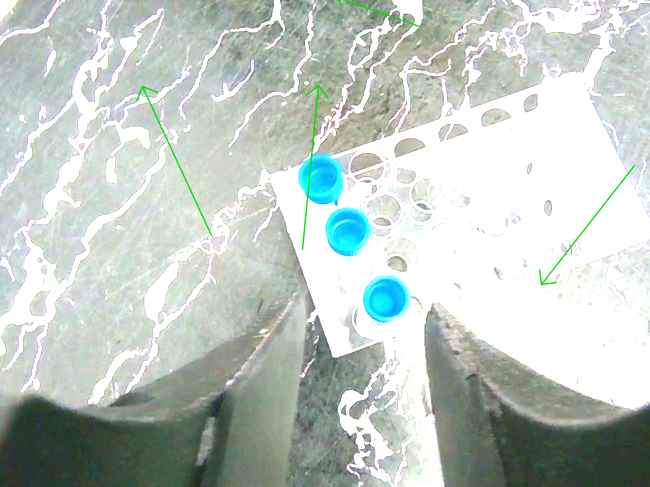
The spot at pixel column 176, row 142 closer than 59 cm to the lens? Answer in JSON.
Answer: {"value": true}
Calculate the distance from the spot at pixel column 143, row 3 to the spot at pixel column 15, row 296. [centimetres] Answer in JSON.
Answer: {"value_cm": 15.8}
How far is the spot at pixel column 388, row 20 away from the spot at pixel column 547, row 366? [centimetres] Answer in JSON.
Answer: {"value_cm": 18.4}
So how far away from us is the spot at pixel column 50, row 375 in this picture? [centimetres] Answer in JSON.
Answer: {"value_cm": 22.1}
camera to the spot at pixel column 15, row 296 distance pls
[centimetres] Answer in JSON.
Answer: {"value_cm": 23.1}
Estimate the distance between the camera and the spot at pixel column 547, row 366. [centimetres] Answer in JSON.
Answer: {"value_cm": 20.1}
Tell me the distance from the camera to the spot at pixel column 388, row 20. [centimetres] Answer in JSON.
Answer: {"value_cm": 24.5}
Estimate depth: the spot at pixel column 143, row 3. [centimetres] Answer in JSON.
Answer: {"value_cm": 25.9}
